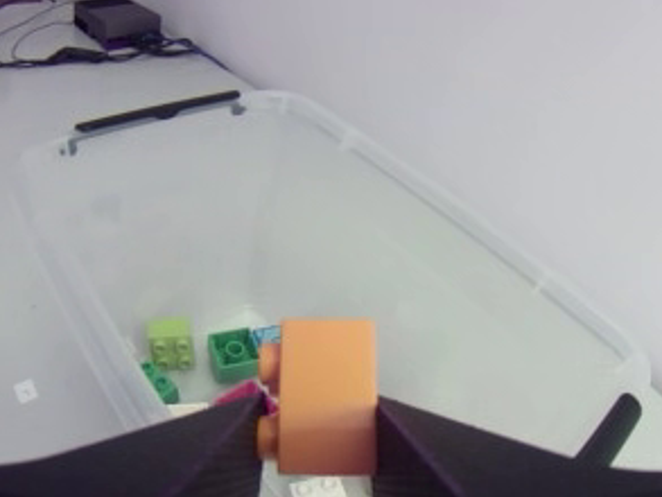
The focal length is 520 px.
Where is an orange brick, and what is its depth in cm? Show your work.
Location: (326, 389)
Endpoints: (317, 319), (317, 475)
Size in the image = 475 − 319 = 156 px
Real size ≈ 3.1 cm
Distance = focal length × real size ÷ size in the image = 520 × 3.1 ÷ 156 = 10.3 cm
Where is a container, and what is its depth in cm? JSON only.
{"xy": [527, 281], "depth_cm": 23.4}
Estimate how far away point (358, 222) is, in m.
0.306
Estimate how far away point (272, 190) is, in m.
0.352
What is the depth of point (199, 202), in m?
0.329
